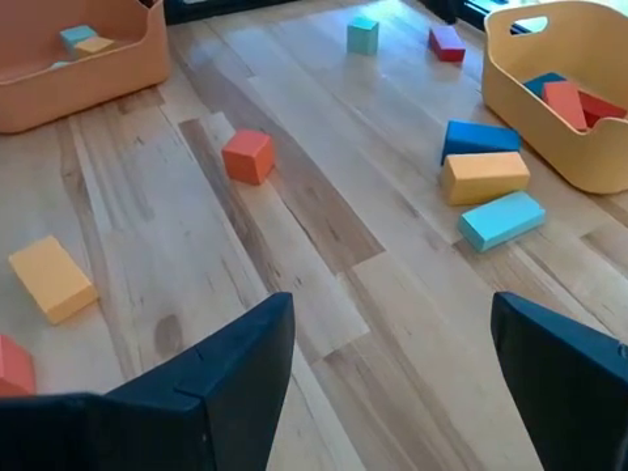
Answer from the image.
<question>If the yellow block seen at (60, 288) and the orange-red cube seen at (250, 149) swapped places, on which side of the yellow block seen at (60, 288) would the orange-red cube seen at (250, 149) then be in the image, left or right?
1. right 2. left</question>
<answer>2</answer>
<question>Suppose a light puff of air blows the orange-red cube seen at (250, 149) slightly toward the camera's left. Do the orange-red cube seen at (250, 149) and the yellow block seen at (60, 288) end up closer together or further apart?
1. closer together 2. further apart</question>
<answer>1</answer>
